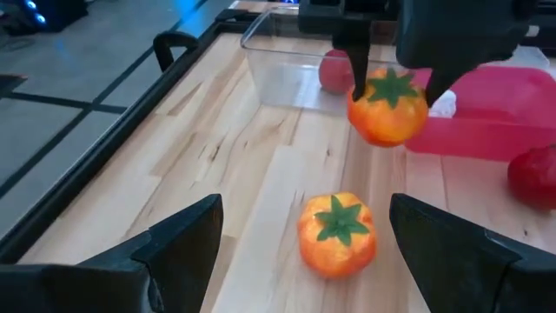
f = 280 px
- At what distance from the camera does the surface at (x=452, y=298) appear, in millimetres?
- 73mm
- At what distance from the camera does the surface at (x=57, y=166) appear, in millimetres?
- 1539mm
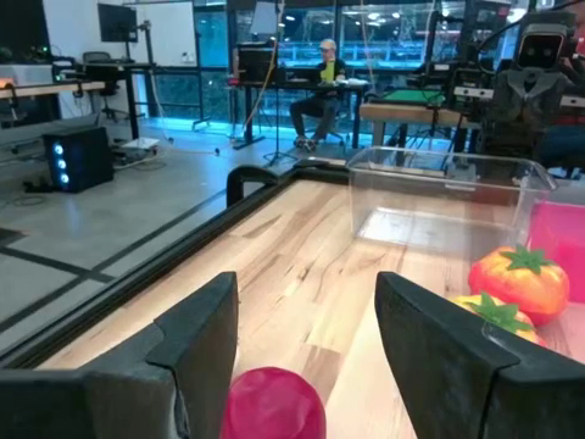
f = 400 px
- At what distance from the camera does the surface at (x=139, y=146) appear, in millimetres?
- 4069mm
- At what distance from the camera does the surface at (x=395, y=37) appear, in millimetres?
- 4153mm
